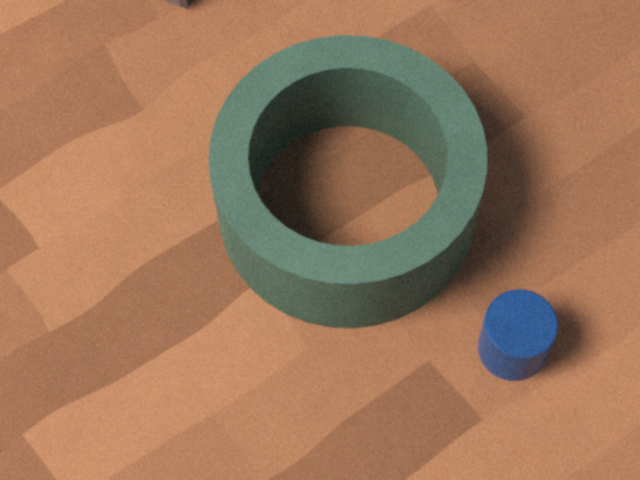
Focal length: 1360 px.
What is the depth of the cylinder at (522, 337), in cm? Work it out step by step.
Real size ≈ 2.7 cm
Opposite edges: (483, 321), (550, 348)
Apparent size = √((550 − 483)² + (348 − 321)²) = 72 px
Depth = focal length × real size ÷ apparent size = 1360 × 2.7 ÷ 72 = 51.0 cm
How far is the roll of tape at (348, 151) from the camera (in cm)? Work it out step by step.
Real size ≈ 11.6 cm
Opposite edges: (312, 323), (373, 37)
Apparent size = √((373 − 312)² + (323 − 37)²) = 292 px
Depth = focal length × real size ÷ apparent size = 1360 × 11.6 ÷ 292 = 54.0 cm
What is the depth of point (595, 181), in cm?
56.7
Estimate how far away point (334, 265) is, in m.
0.501
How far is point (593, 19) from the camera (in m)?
0.598
